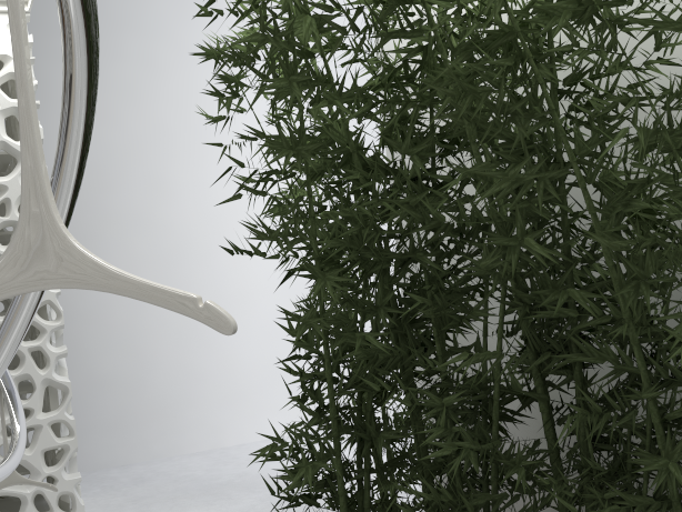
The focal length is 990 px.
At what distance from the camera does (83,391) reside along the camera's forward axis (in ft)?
26.9

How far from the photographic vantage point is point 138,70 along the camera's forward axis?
852 cm

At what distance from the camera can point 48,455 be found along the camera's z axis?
6.53m

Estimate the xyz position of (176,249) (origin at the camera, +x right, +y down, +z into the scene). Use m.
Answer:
(-1.40, -0.05, 8.54)

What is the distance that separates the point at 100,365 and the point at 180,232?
4.26 feet

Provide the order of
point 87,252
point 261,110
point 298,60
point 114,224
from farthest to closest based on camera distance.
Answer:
point 261,110
point 114,224
point 298,60
point 87,252

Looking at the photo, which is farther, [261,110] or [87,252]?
[261,110]

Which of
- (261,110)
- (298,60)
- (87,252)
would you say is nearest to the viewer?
(87,252)

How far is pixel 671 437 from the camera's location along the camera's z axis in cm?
281

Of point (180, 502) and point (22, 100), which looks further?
point (180, 502)

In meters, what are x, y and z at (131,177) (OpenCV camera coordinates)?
(-1.75, -0.66, 8.44)

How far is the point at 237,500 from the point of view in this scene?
6.39 m

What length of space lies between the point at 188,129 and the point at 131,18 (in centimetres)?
103

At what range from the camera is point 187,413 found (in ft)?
27.9

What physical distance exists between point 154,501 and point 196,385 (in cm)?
194

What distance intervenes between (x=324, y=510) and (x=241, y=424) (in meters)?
2.95

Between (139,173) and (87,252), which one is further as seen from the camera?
(139,173)

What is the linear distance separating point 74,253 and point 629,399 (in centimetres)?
202

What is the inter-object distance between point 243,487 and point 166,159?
10.2 ft

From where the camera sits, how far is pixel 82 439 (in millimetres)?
8174

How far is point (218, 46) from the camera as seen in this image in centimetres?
467

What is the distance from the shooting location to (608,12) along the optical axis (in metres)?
2.50

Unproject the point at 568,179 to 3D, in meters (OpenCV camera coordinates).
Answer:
(0.92, -0.31, 3.93)
